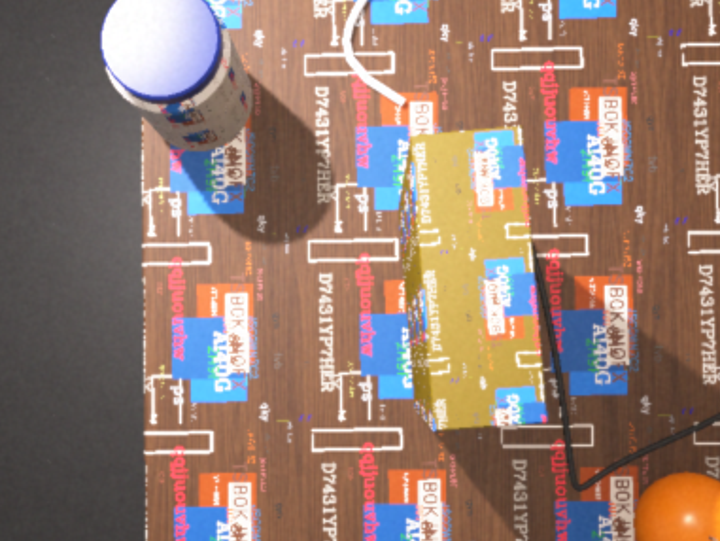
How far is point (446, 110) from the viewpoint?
682mm

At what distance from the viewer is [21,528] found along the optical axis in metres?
1.293

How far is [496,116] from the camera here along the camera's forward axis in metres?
0.681

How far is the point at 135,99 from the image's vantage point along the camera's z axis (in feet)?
1.873

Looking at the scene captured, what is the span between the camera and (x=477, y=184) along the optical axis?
45.7 cm

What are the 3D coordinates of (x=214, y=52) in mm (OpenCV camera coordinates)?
(-95, -142, 556)

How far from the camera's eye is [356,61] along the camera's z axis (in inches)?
26.85

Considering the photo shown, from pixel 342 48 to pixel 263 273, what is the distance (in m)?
0.193

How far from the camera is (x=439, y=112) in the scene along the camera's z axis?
2.239ft

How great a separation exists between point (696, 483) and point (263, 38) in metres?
0.478

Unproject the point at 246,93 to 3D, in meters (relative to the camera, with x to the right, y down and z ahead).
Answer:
(-0.087, -0.135, 0.651)

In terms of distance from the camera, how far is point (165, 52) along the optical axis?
55.6 centimetres

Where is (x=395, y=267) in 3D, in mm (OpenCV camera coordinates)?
(29, -2, 669)

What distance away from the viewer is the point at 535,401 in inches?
17.47
